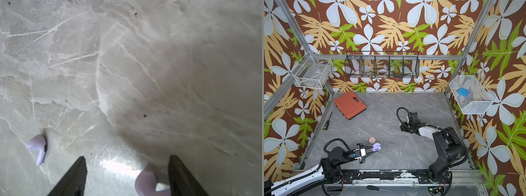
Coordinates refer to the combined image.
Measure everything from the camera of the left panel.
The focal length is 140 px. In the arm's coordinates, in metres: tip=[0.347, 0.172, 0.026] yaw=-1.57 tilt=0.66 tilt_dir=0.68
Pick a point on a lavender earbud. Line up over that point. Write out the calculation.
Lavender earbud: pixel (146, 187)
Spot straight below the gripper: (134, 154)
Offset right in the picture ~ 0.012 m
Offset up in the picture ~ -0.016 m
Picture right, in the arm's axes = (cos(yaw), sin(yaw)) = (cos(-1.57), sin(-1.57)) = (0.001, -1.000)
Picture up, in the arm's axes = (-sin(yaw), cos(yaw)) = (1.000, 0.001)
Move = offset right * picture right + offset up * picture up = 0.012 * (0.001, -1.000) + (-0.016) * (1.000, 0.001) = (-0.016, -0.012) m
New position = tip + move = (0.347, 0.172) + (-0.016, -0.012) = (0.331, 0.160) m
Length of the move = sqrt((-0.016)**2 + (-0.012)**2) = 0.02000 m
Already lined up (within 0.02 m)? 0.02000 >= 0.02, so no
